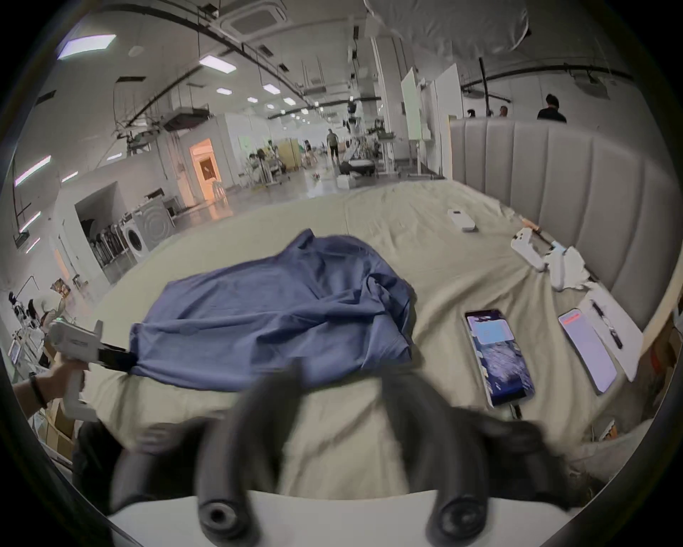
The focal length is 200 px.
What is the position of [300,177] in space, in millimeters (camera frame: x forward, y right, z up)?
(5083, -1147, 2650)

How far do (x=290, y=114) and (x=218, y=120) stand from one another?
8.446 feet

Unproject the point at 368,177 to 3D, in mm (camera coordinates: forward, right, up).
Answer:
(3538, 505, 1821)

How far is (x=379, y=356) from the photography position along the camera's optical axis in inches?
8.92

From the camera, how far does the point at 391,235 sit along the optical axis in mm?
506

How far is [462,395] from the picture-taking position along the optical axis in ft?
0.579

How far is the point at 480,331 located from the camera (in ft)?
0.771

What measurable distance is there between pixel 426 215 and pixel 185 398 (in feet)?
2.394

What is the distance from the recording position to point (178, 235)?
1.016 m

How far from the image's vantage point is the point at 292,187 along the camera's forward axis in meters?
4.052

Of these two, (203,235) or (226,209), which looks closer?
(203,235)

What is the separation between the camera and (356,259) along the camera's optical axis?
0.412m

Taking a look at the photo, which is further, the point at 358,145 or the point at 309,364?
the point at 358,145

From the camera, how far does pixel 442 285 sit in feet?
1.081

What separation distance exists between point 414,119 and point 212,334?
14.037 ft

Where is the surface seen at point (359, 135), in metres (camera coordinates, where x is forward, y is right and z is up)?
(3.196, 0.337, 2.573)

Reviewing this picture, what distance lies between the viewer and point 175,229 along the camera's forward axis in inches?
87.75

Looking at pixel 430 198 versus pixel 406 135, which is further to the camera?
pixel 406 135

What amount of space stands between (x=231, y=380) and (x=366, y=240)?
0.423 metres

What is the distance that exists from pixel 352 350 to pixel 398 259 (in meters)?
0.238

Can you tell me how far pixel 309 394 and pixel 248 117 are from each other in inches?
343.34

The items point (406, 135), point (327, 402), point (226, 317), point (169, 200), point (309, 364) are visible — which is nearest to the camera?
point (327, 402)

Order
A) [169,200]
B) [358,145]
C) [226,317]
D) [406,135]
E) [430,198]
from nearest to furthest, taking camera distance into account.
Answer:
[226,317] < [430,198] < [358,145] < [406,135] < [169,200]
